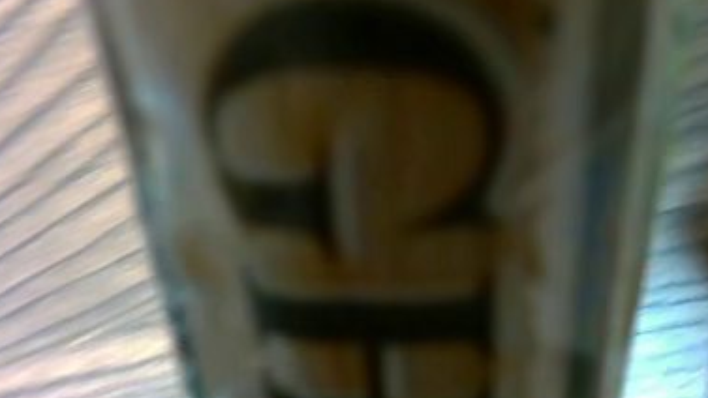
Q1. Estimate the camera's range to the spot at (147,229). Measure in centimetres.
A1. approximately 16.3 cm

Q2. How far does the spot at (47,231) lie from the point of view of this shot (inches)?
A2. approximately 6.8 in

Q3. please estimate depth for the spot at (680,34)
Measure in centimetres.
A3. approximately 10.5 cm

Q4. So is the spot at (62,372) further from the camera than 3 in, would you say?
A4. yep

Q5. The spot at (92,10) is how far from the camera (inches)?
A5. approximately 5.4 in

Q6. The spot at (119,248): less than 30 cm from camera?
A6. yep

